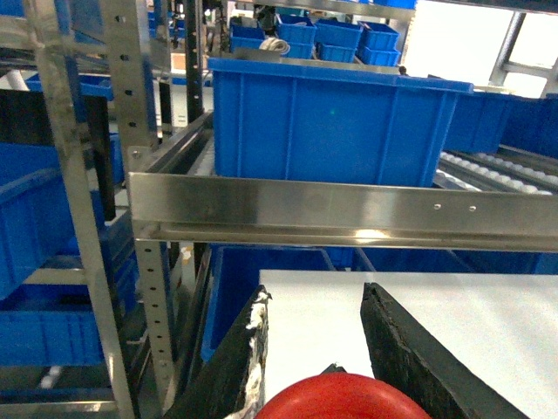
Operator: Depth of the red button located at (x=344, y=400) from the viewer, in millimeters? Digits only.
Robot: 66
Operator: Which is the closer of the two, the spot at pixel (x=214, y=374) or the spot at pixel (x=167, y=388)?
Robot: spot at pixel (x=214, y=374)
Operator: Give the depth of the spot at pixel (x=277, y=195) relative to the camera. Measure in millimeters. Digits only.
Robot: 476
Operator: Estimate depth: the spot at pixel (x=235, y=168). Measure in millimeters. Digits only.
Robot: 479
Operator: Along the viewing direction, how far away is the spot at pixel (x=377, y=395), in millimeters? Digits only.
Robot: 68
